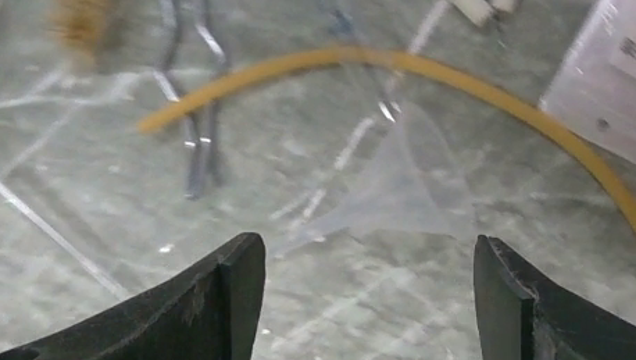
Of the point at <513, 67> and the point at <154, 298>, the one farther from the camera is the point at <513, 67>.
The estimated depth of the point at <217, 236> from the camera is 303 mm.
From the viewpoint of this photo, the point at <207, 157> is 301 mm away.
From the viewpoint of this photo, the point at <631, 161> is 262 mm away.
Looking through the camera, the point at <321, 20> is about 288 mm away.
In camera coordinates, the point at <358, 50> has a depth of 282 mm.
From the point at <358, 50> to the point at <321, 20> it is 24 mm.
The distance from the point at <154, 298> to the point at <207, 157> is 198 mm.
